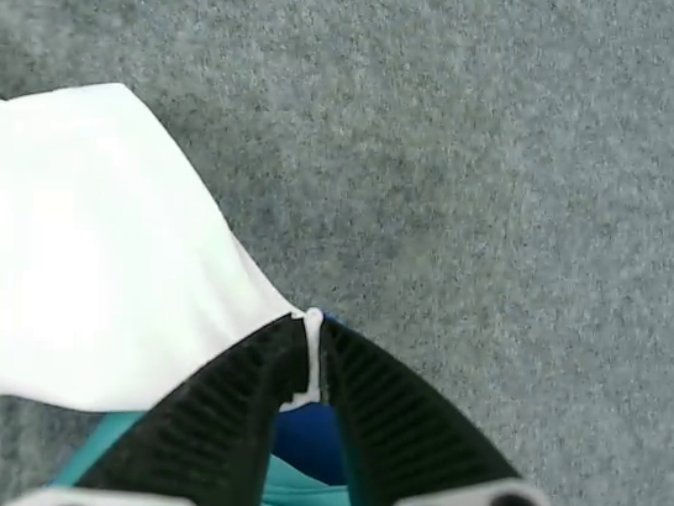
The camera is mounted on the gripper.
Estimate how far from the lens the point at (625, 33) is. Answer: 34.5 cm
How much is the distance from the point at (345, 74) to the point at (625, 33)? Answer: 20.6 cm
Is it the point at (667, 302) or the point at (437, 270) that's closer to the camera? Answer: the point at (437, 270)
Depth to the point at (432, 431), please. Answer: 9.4 cm
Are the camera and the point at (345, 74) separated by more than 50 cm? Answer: no
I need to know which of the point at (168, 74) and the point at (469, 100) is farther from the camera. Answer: the point at (469, 100)
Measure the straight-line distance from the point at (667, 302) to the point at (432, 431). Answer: 32.9 cm
